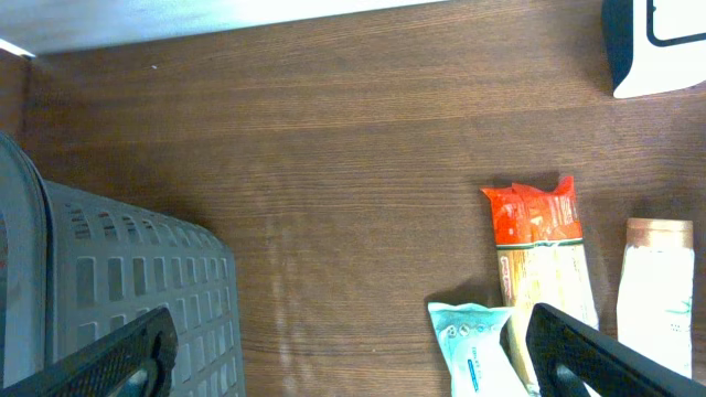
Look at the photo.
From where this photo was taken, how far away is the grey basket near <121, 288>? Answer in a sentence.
Its depth is about 0.235 m.
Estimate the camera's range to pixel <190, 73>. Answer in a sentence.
The depth is 0.489 m.
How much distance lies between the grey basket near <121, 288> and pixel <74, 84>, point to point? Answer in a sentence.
It's about 0.447 m.
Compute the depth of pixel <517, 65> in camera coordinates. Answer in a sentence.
That's 0.413 m.
